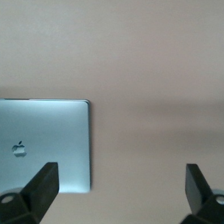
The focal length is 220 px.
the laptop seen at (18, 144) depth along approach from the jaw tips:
304 millimetres
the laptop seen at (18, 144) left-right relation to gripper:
left
